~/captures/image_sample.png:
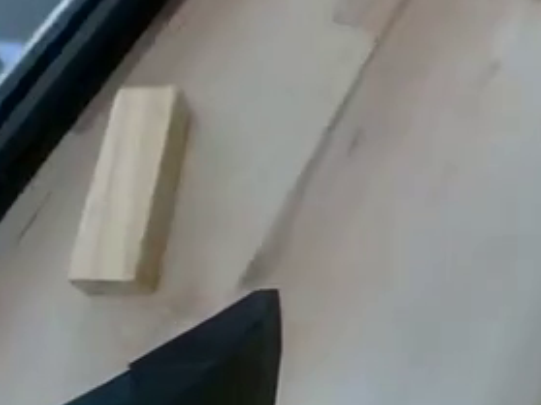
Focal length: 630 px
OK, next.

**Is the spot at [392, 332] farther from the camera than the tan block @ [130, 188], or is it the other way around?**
The tan block @ [130, 188].

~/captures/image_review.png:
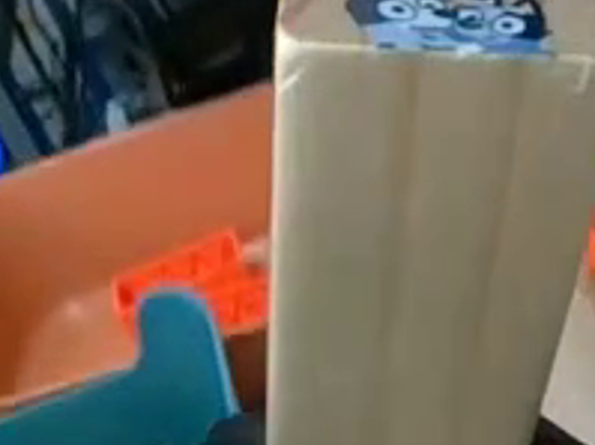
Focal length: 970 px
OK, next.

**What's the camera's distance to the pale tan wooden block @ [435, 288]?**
73 millimeters.

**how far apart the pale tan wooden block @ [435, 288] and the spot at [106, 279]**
449 millimeters.

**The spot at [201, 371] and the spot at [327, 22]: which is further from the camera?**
The spot at [201, 371].

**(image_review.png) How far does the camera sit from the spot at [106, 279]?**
508 millimeters.

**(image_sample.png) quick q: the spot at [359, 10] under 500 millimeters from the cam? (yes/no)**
Yes.

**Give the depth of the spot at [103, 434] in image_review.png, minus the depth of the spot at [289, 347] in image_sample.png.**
176 millimeters.

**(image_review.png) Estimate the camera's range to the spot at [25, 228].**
491 millimeters.

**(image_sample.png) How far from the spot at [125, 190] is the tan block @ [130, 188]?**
2 millimeters.

